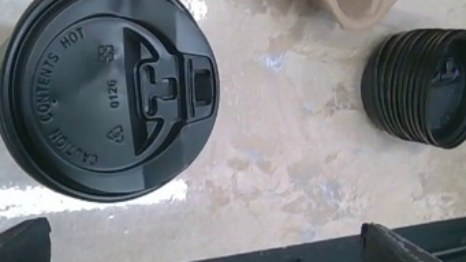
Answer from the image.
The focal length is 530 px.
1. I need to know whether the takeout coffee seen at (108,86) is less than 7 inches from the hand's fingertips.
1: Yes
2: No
1
